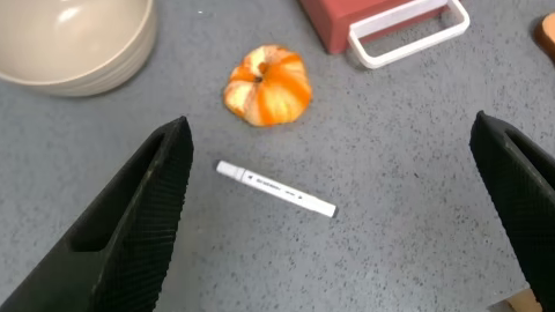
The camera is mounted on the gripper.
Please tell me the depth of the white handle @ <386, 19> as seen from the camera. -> Roughly 45.9 centimetres
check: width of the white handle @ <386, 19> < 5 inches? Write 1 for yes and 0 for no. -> 1
